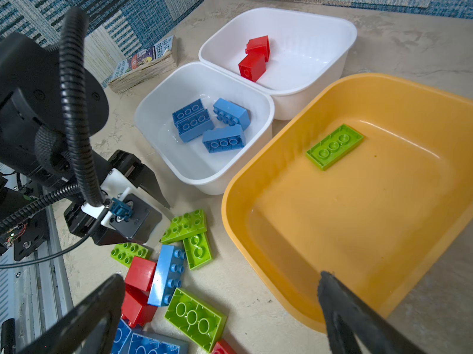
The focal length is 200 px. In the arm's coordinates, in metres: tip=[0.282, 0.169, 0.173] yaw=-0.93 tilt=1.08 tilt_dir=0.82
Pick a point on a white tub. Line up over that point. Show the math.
White tub: pixel (312, 41)
Going straight down, the gripper lands at: (264, 302)
Offset right in the picture ≈ 0.135 m
Offset up in the picture ≈ 0.358 m
Picture right, in the arm's axes = (cos(yaw), sin(yaw)) = (cos(-0.93), sin(-0.93)) = (0.598, -0.802)
Picture up, in the arm's axes = (-sin(yaw), cos(yaw)) = (0.802, 0.598)
Move = offset right · picture right + offset up · picture up = 0.135 · (0.598, -0.802) + 0.358 · (0.802, 0.598) = (0.368, 0.106) m
Goal = tip + move = (0.282, 0.169) + (0.368, 0.106) = (0.650, 0.275) m
Distance to move = √(0.368² + 0.106²) = 0.383 m
Lined up before the move (within 0.02 m)? 0.383 ≥ 0.02, so no
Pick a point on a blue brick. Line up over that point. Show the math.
Blue brick: pixel (170, 268)
Going straight down, the gripper lands at: (264, 302)
Offset right in the picture ≈ -0.106 m
Offset up in the picture ≈ 0.035 m
Picture right, in the arm's axes = (cos(yaw), sin(yaw)) = (cos(-0.93), sin(-0.93)) = (0.598, -0.802)
Picture up, in the arm's axes = (-sin(yaw), cos(yaw)) = (0.802, 0.598)
Move = offset right · picture right + offset up · picture up = -0.106 · (0.598, -0.802) + 0.035 · (0.802, 0.598) = (-0.035, 0.106) m
Goal = tip + move = (0.282, 0.169) + (-0.035, 0.106) = (0.247, 0.275) m
Distance to move = √((-0.035)² + 0.106²) = 0.112 m
Lined up before the move (within 0.02 m)? 0.112 ≥ 0.02, so no
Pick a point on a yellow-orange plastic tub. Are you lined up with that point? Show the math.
Yellow-orange plastic tub: pixel (365, 220)
Going straight down, the gripper lands at: (264, 302)
Offset right in the picture ≈ 0.121 m
Offset up in the picture ≈ 0.069 m
Picture right, in the arm's axes = (cos(yaw), sin(yaw)) = (cos(-0.93), sin(-0.93)) = (0.598, -0.802)
Picture up, in the arm's axes = (-sin(yaw), cos(yaw)) = (0.802, 0.598)
Move = offset right · picture right + offset up · picture up = 0.121 · (0.598, -0.802) + 0.069 · (0.802, 0.598) = (0.128, -0.056) m
Goal = tip + move = (0.282, 0.169) + (0.128, -0.056) = (0.410, 0.113) m
Distance to move = √(0.128² + (-0.056)²) = 0.140 m
Lined up (within 0.02 m)? 0.140 ≥ 0.02, so no
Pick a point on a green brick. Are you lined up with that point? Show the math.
Green brick: pixel (345, 138)
Going straight down, the gripper lands at: (264, 302)
Offset right in the picture ≈ 0.132 m
Offset up in the picture ≈ 0.170 m
Picture right, in the arm's axes = (cos(yaw), sin(yaw)) = (cos(-0.93), sin(-0.93)) = (0.598, -0.802)
Picture up, in the arm's axes = (-sin(yaw), cos(yaw)) = (0.802, 0.598)
Move = offset right · picture right + offset up · picture up = 0.132 · (0.598, -0.802) + 0.170 · (0.802, 0.598) = (0.215, -0.004) m
Goal = tip + move = (0.282, 0.169) + (0.215, -0.004) = (0.497, 0.165) m
Distance to move = √(0.215² + (-0.004)²) = 0.215 m
Lined up (within 0.02 m)? 0.215 ≥ 0.02, so no
